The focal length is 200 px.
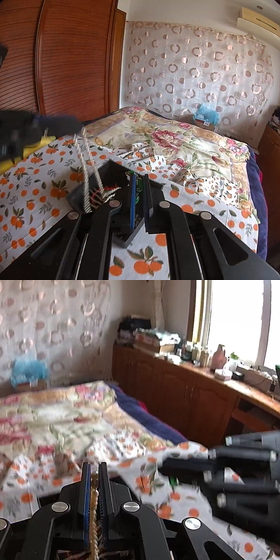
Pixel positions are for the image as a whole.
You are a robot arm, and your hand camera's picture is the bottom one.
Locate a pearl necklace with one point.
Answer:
[93, 522]

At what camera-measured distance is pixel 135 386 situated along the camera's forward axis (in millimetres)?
2036

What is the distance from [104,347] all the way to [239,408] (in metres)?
1.554

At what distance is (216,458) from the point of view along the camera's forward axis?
17.3 centimetres

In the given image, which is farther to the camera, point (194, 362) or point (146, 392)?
point (146, 392)

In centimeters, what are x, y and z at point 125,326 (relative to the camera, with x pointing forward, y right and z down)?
(201.7, -12.4, -103.4)

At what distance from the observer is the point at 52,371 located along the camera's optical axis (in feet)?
6.068

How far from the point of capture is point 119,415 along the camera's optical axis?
1168 mm

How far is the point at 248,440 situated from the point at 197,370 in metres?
1.392

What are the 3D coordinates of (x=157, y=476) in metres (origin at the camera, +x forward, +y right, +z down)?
(0.376, 0.037, 0.110)

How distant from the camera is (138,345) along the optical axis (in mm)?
1900

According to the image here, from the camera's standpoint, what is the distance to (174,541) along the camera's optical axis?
6.9 cm

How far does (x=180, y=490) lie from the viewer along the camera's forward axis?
0.355 m

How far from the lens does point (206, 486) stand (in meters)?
0.148

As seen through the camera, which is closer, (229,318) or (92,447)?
(92,447)

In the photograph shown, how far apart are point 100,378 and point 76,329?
640 millimetres

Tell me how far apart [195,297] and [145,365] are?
903mm

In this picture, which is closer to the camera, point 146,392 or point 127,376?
point 146,392
